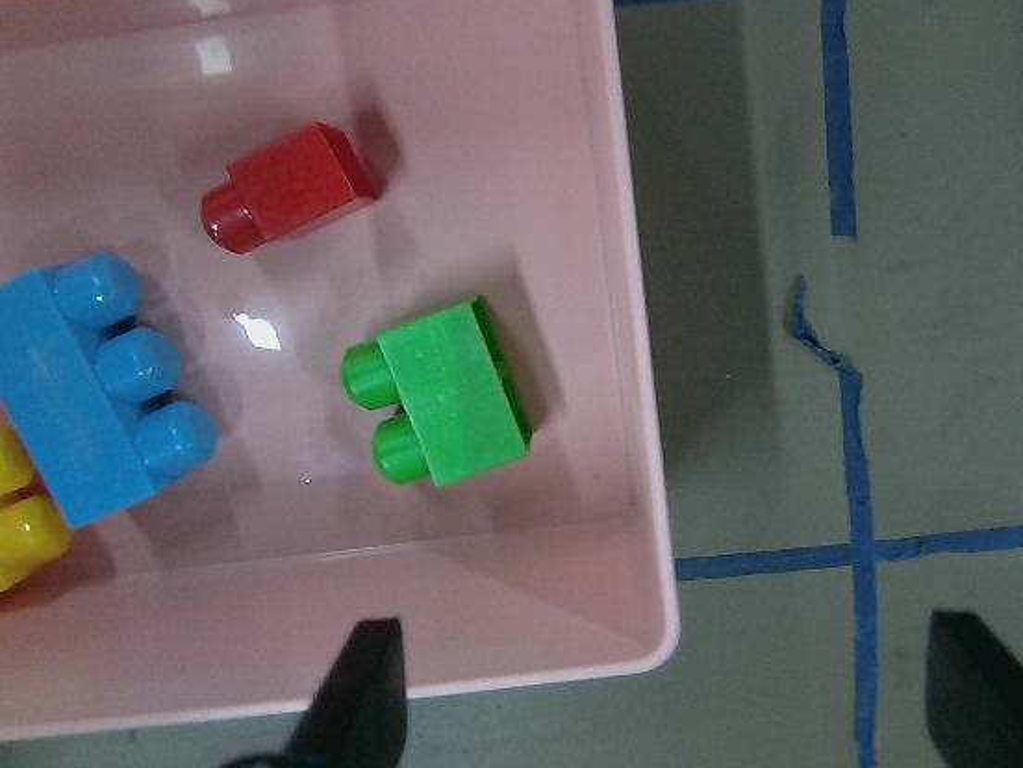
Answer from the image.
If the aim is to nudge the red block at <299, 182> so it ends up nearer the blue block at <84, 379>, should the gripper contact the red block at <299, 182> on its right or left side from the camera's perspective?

right

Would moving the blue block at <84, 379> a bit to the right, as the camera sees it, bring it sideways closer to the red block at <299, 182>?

yes

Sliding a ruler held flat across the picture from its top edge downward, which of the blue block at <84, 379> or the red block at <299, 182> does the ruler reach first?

the red block

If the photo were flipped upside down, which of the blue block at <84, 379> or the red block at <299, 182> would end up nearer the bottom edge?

the red block

